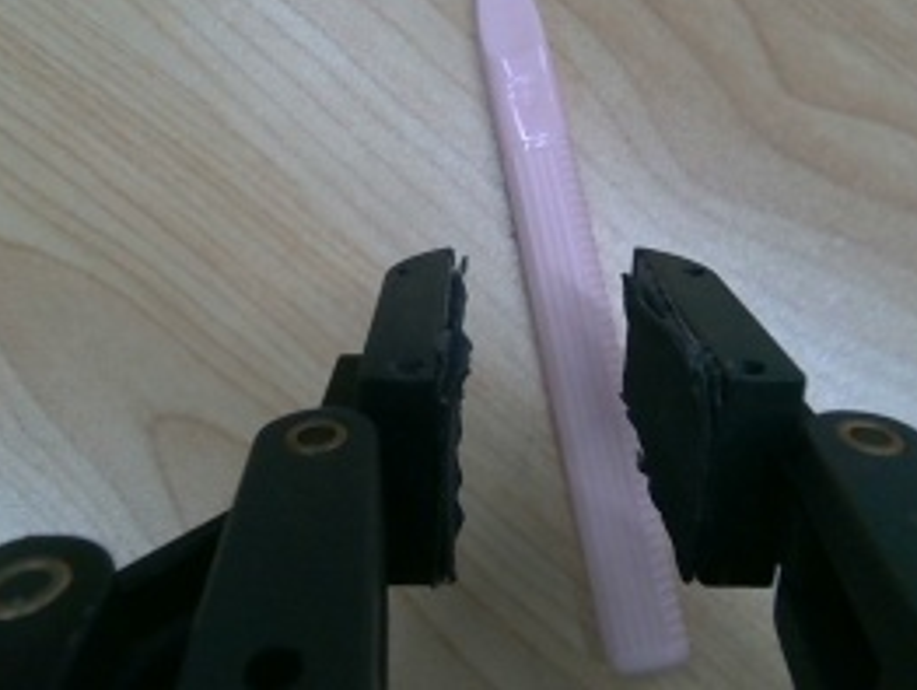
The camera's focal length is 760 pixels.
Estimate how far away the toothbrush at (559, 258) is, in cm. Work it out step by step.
Real size ~ 1.4 cm
Edge pixels: (522, 267), (597, 251)
Size in the image = sqrt((597 - 522)**2 + (267 - 251)**2) = 77 px
Depth = focal length * real size / size in the image = 760 * 1.4 / 77 = 13.8 cm
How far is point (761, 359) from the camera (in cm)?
7.6
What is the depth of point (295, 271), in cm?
13.9
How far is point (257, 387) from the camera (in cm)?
13.4
